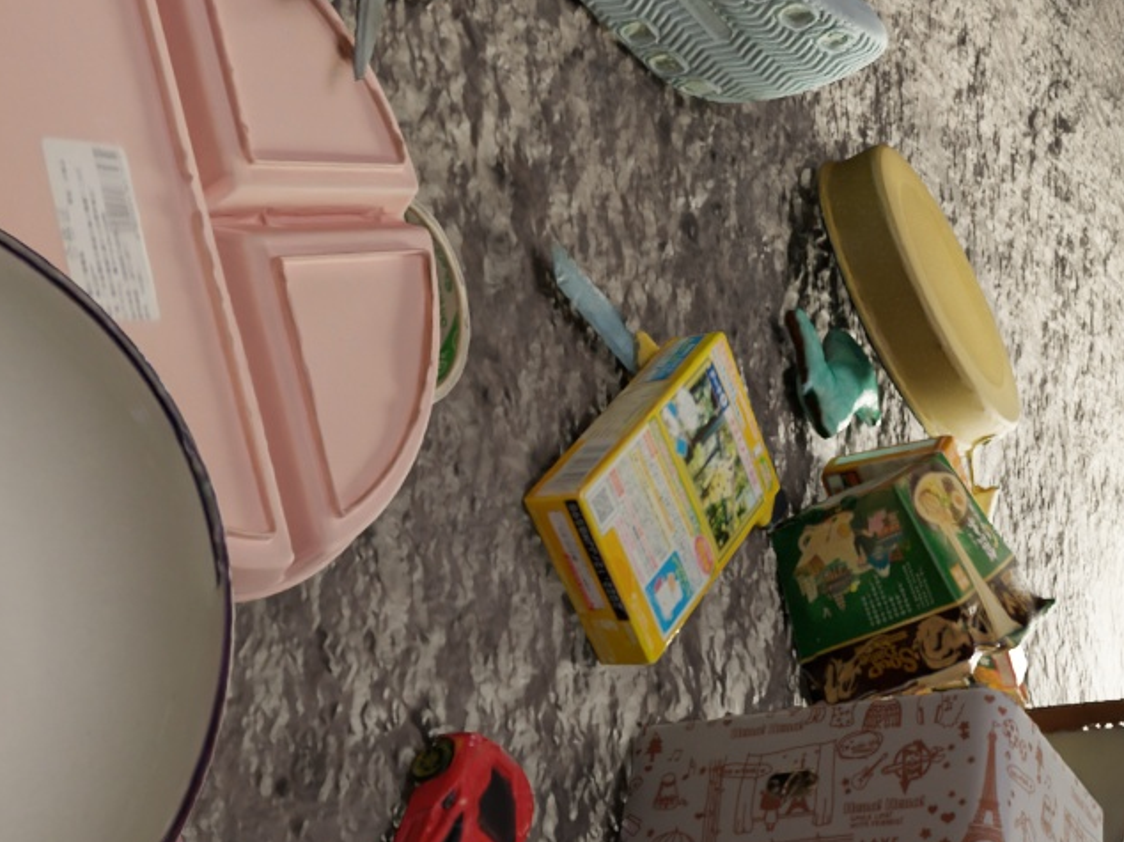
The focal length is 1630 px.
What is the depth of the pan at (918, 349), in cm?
98.9
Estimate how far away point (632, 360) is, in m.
0.762
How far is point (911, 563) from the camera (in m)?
0.812
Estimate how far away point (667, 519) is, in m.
0.696
